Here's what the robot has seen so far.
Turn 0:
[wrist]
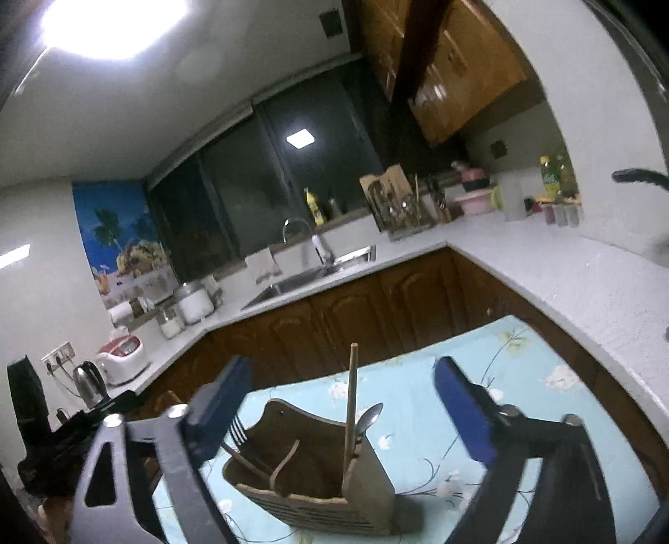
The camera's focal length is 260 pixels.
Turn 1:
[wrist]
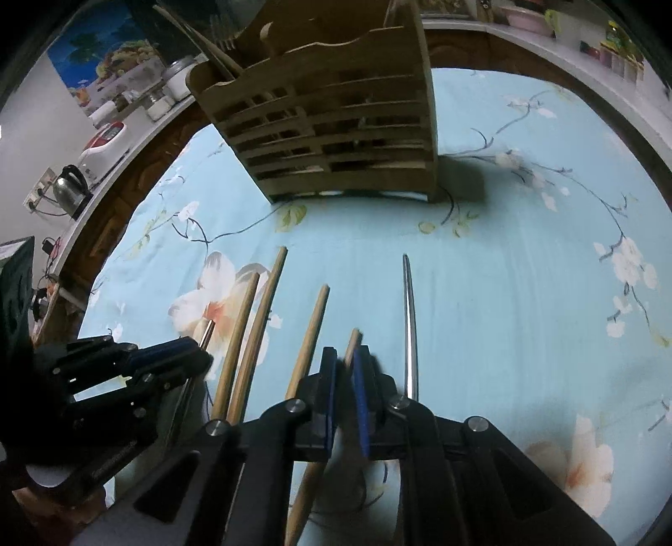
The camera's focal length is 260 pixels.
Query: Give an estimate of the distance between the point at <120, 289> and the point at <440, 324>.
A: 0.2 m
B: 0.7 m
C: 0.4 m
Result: C
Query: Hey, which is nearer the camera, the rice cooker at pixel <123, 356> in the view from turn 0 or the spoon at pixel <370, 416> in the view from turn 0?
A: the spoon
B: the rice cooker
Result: A
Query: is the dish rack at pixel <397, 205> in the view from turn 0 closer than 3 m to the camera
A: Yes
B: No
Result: A
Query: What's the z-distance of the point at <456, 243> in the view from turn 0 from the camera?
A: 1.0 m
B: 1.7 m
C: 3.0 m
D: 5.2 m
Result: A
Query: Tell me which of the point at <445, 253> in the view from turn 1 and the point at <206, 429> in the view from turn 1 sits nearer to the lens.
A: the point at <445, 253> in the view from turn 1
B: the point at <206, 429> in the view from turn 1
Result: B
